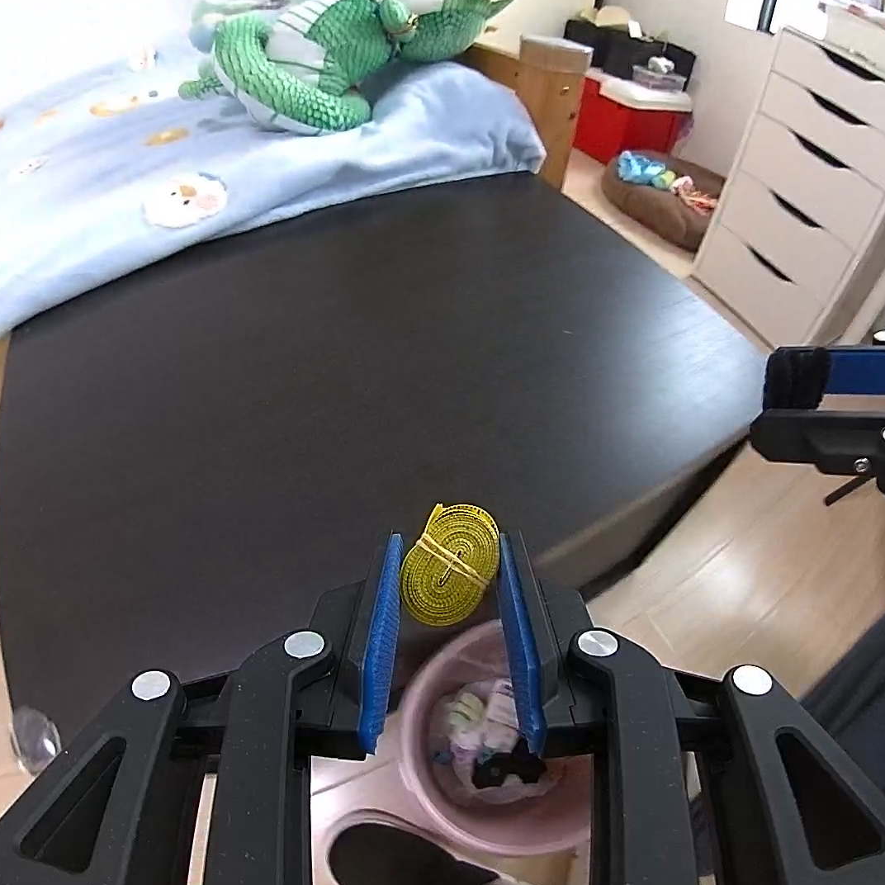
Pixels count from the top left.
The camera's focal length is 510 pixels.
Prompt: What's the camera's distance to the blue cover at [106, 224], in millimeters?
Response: 373 mm

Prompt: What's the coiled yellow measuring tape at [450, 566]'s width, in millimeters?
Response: 19 mm

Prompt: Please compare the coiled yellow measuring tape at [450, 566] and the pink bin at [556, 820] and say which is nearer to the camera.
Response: The coiled yellow measuring tape

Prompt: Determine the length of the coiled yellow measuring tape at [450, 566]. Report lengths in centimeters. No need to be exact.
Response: 3 cm

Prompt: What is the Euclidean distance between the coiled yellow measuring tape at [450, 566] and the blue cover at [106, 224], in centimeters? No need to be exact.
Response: 47 cm

